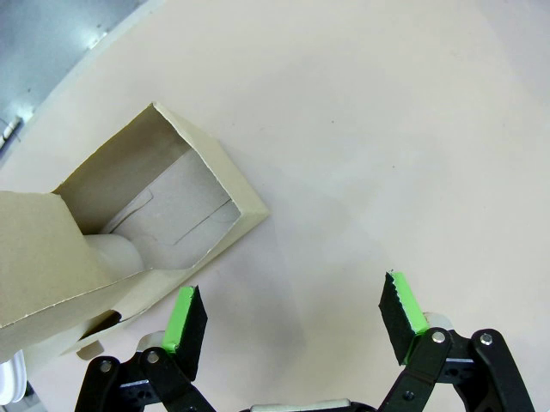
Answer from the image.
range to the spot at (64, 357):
10.5in
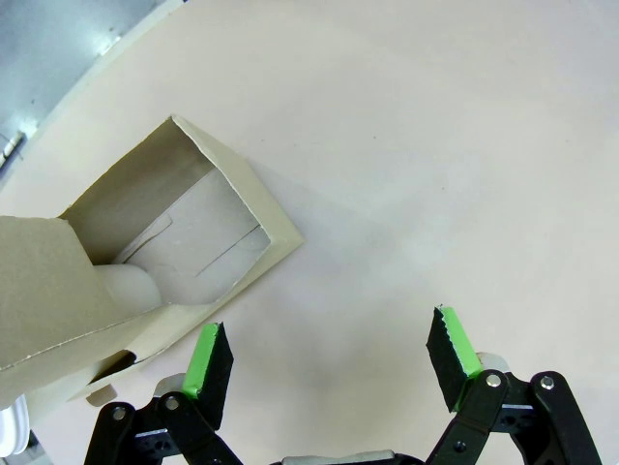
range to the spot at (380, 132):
9.4in
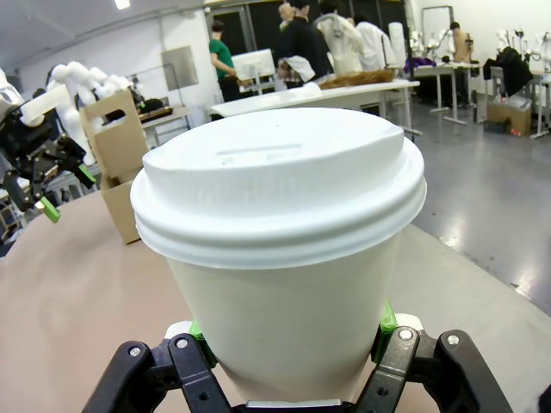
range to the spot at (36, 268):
17.3in
